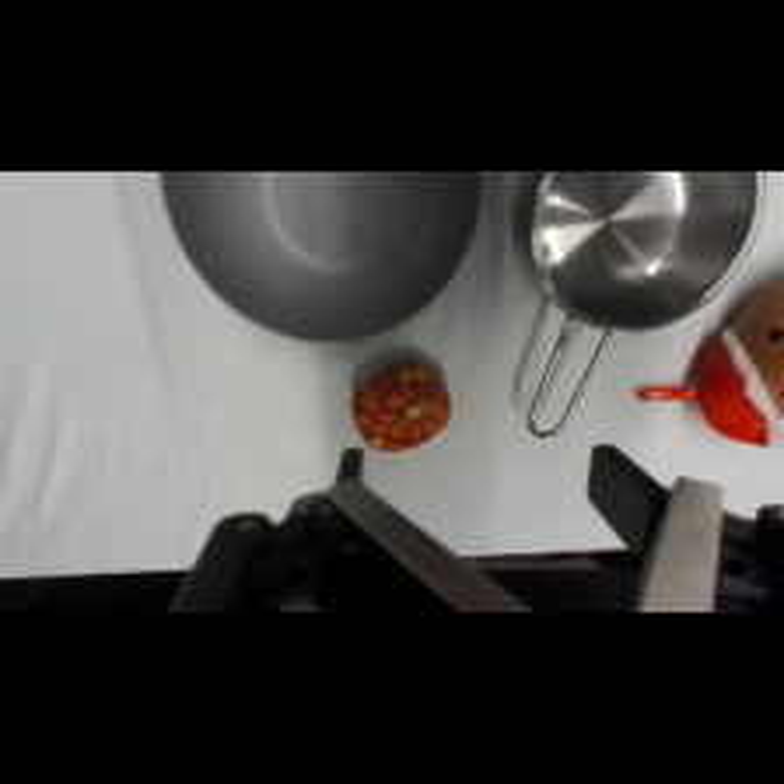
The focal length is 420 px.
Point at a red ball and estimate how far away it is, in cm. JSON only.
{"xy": [400, 404], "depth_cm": 29.2}
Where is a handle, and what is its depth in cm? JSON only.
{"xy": [565, 372], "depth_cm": 33.3}
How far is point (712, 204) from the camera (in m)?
0.268
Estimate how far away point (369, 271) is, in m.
0.297
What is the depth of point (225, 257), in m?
0.264
